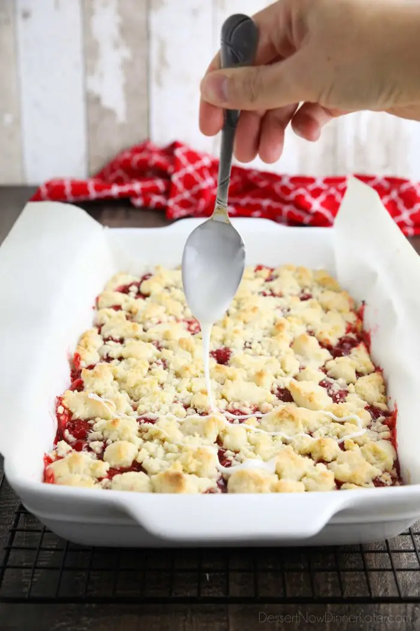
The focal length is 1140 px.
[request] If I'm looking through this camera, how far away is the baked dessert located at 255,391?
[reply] 68.4 cm.
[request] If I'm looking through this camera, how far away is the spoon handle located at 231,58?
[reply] 62.6 cm.
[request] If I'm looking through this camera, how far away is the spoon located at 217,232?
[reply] 70.6 cm.
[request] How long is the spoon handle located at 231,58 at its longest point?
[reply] 10.9 cm.
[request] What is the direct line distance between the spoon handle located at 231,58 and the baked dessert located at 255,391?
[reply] 19.6 cm.
